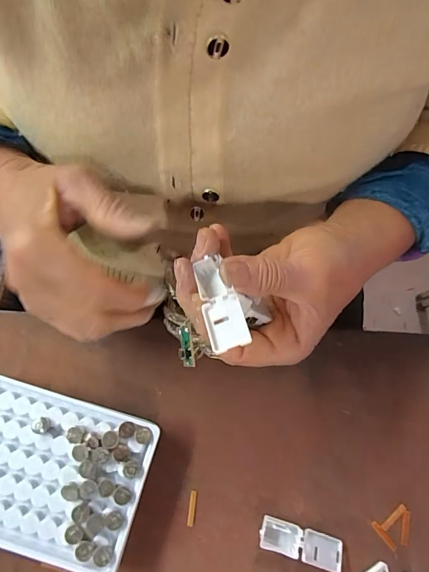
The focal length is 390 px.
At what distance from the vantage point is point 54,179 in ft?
0.715

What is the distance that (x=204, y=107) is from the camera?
0.756 feet

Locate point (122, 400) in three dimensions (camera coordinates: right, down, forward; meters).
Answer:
(-0.067, 0.085, 0.282)

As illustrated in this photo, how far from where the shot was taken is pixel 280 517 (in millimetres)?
259

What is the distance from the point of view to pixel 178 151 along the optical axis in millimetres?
248

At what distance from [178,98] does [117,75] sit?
0.113 feet

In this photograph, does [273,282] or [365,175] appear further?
[365,175]

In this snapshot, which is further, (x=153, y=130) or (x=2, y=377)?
(x=2, y=377)

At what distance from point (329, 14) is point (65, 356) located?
0.270m

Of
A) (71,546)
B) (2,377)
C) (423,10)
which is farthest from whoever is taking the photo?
(2,377)

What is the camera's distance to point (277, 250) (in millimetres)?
265

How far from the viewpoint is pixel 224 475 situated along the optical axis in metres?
0.267

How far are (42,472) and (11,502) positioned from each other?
2.5cm

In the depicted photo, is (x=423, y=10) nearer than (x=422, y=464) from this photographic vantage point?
Yes

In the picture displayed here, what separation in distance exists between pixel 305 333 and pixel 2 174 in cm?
21.0

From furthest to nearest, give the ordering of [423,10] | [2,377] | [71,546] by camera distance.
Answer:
[2,377] → [71,546] → [423,10]

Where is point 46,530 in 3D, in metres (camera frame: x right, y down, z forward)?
(-0.106, 0.155, 0.238)

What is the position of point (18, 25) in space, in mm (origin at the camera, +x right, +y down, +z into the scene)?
(-99, -132, 203)

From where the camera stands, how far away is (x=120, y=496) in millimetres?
240

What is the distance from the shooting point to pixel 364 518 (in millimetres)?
263

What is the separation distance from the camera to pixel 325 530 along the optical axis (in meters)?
0.257

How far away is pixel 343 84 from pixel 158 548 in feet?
1.023

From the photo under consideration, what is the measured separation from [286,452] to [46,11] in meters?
0.298
